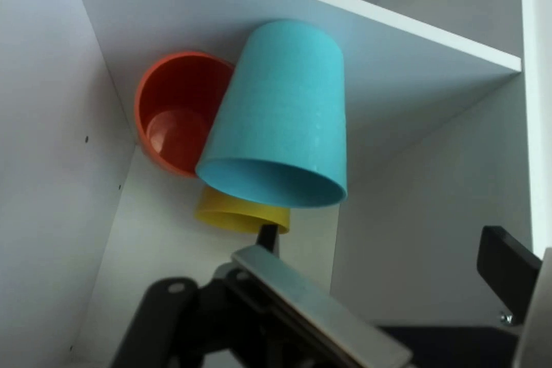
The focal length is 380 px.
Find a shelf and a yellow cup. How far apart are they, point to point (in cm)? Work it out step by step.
Shelf: pixel (420, 37), depth: about 20.0 cm
Yellow cup: pixel (241, 210), depth: about 27.1 cm
Offset across the image: about 14.5 cm
Depth offset = 27.1 - 20.0 = 7.1 cm
Straight-line distance = sqrt(offset across the image^2 + depth offset^2) = sqrt(14.5^2 + 7.1^2) = 16.1 cm
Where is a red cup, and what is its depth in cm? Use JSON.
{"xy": [177, 119], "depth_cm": 28.7}
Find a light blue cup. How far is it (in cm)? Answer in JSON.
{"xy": [287, 112], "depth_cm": 17.3}
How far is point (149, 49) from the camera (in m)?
0.24
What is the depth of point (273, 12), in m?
0.20
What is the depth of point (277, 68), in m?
0.18
